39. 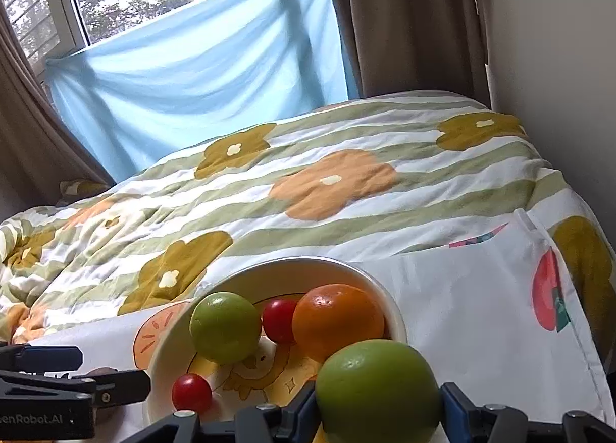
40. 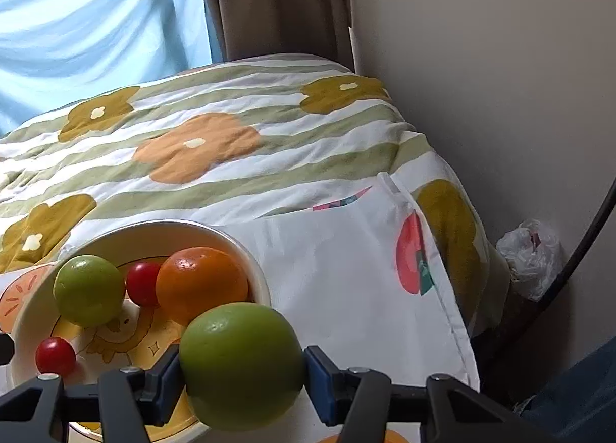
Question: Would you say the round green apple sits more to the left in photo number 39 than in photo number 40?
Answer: No

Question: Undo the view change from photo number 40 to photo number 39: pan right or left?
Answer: Right

